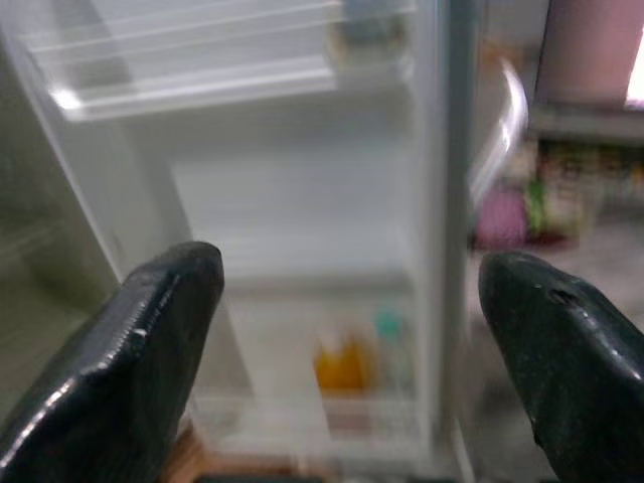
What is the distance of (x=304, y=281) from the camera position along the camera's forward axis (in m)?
0.477

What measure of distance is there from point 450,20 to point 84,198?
404 mm

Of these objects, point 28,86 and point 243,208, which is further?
point 243,208

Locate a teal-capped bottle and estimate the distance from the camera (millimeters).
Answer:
(390, 342), 572 millimeters

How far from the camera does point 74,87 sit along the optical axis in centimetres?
39.5

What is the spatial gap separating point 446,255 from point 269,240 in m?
0.223

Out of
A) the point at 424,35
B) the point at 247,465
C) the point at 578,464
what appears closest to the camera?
the point at 578,464

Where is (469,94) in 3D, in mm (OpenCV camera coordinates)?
(146, -150, 416)

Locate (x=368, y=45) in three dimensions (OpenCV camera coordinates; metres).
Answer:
(0.036, -0.164, 0.343)

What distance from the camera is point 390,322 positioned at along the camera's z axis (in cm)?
55.5

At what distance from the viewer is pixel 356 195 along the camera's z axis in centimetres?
47.2

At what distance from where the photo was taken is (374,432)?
60.5cm

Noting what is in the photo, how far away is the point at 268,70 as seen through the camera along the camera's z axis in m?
0.360

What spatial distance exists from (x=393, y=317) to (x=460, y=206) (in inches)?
6.77

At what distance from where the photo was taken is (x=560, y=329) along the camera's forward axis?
0.070m

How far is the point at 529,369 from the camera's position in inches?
3.11

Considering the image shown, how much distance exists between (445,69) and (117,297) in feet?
1.320

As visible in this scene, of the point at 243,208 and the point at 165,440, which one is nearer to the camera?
the point at 165,440
